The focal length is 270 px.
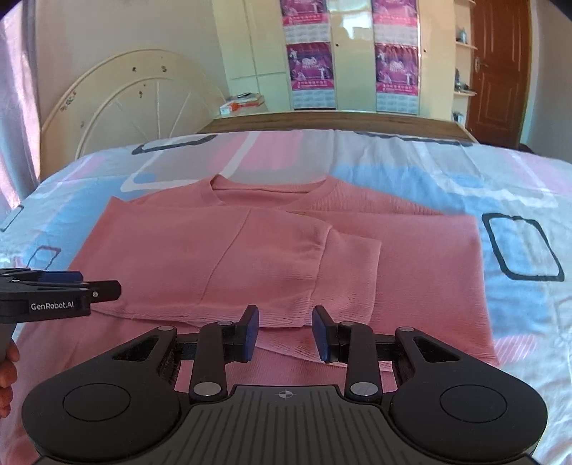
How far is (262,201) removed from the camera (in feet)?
1.092

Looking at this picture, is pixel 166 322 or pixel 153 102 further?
pixel 153 102

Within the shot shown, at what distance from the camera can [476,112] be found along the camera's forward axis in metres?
2.042

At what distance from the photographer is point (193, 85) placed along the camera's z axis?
1608mm

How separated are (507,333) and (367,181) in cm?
25.7

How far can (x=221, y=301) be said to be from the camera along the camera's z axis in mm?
214

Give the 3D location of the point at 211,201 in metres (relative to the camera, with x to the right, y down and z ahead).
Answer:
(-0.101, -0.064, 0.348)

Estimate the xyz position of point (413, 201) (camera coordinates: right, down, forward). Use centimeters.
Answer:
(15.8, -5.8, 30.0)

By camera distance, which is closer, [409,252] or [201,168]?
[409,252]

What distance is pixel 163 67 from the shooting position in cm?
124.8

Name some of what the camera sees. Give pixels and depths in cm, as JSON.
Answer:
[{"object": "bed", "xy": [447, 172], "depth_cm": 34.0}]

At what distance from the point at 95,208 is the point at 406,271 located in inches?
20.25

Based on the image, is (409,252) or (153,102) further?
(153,102)

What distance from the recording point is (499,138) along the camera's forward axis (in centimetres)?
213.5

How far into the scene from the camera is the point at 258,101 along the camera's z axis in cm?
209.4

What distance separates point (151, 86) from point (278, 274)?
5.214ft

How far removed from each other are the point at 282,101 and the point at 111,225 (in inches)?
88.85

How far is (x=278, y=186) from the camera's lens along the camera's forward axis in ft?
1.165
